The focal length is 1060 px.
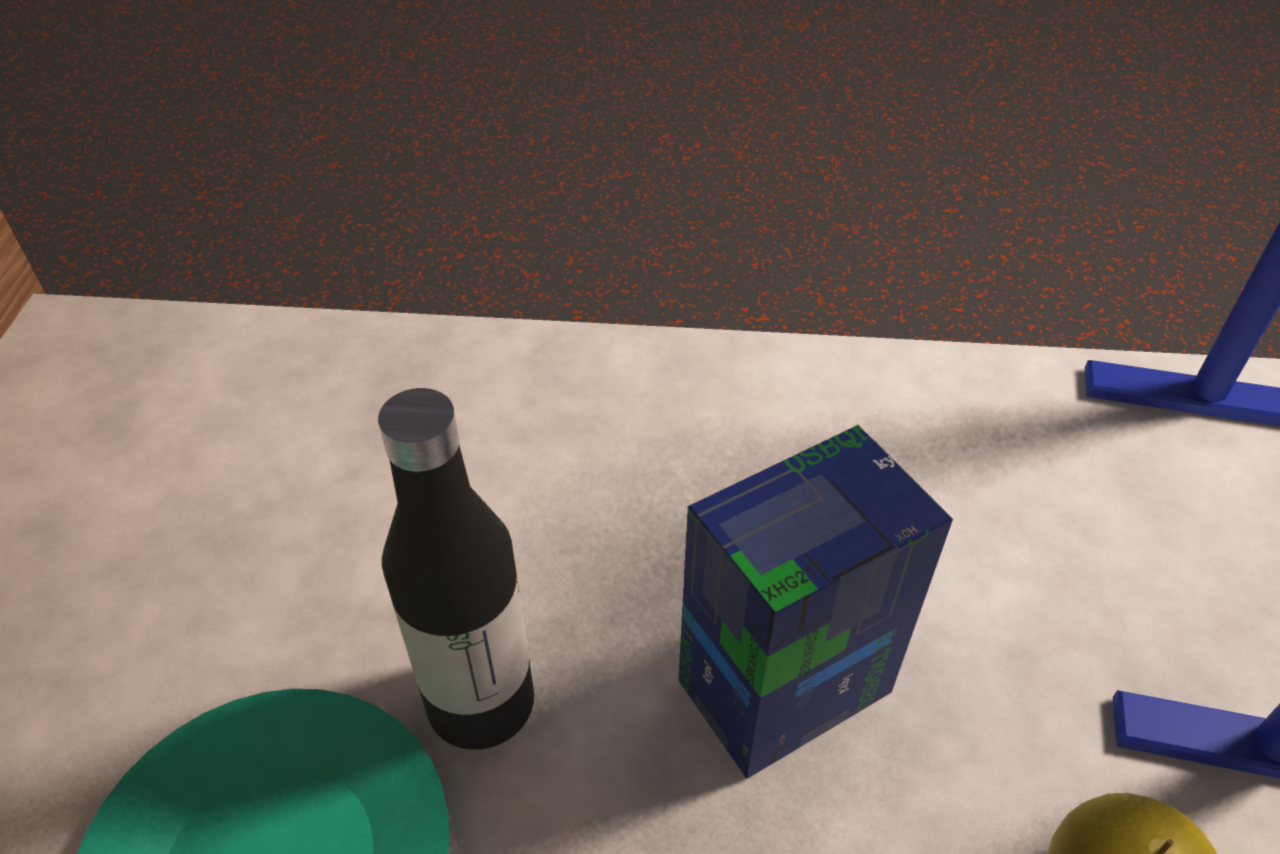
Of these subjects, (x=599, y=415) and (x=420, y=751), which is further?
(x=599, y=415)

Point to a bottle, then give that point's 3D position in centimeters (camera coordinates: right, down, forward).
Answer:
(452, 580), at (-8.2, 6.7, 46.4)

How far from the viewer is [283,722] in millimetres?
569

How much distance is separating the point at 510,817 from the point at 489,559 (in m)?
0.16

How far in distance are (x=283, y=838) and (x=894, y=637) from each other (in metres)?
0.32

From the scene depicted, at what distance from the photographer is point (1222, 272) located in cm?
180.5

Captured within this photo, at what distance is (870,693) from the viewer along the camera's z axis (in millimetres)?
575

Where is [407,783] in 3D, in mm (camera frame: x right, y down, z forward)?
(-119, 183, 545)

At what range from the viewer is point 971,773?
22.15 inches

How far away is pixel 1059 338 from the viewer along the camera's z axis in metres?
1.69

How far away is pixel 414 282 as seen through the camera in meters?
1.79

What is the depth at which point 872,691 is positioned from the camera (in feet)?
1.89

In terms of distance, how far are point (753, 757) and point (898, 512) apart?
0.513 feet

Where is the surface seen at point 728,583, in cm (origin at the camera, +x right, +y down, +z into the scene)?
(4.0, 7.0, 47.5)

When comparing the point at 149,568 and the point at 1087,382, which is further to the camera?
the point at 1087,382

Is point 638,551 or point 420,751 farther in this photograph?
point 638,551

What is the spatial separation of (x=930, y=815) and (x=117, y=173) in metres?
1.96

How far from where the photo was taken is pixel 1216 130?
2.10 metres
